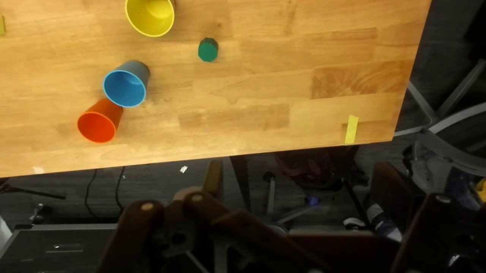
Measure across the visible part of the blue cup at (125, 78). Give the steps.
Real size ≈ 9.1 cm
Endpoints: (121, 106), (129, 60)
Apparent size = √((129 − 121)² + (106 − 60)²) = 47 px
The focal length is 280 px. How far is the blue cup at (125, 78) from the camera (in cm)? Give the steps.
Depth = focal length × real size / apparent size = 280 × 9.1 / 47 = 54.2 cm
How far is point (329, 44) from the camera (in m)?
0.578
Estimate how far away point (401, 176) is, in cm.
13.5
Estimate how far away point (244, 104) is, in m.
0.650
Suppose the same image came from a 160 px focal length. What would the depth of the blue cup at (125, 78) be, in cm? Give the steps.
Depth = focal length × real size / apparent size = 160 × 9.1 / 47 = 31.0 cm
